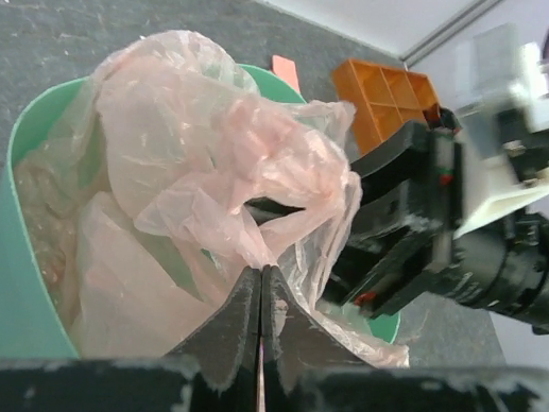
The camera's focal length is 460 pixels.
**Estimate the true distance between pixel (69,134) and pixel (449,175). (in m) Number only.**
0.189

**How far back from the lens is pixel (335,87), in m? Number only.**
0.829

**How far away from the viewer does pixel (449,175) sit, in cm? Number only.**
20.7

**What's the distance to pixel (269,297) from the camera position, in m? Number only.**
0.113

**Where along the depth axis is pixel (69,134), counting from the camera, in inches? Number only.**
9.3

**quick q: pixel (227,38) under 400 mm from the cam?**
no

